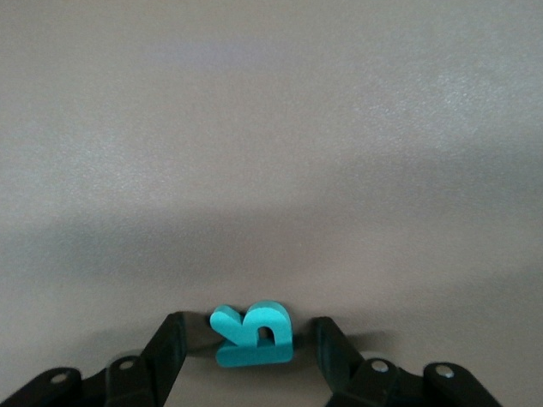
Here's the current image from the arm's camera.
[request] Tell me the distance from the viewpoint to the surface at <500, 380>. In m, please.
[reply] 0.144 metres
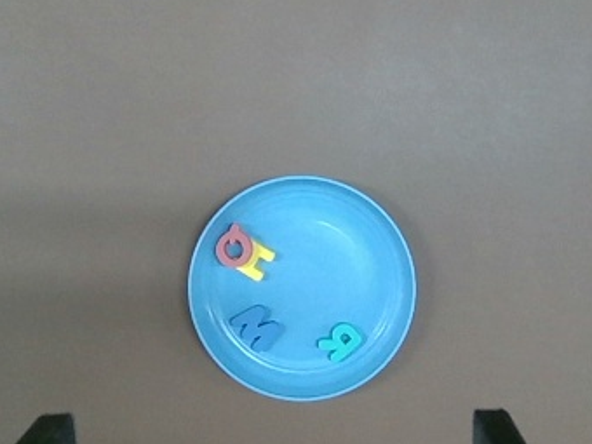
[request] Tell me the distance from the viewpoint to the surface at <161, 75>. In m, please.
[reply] 0.599 metres
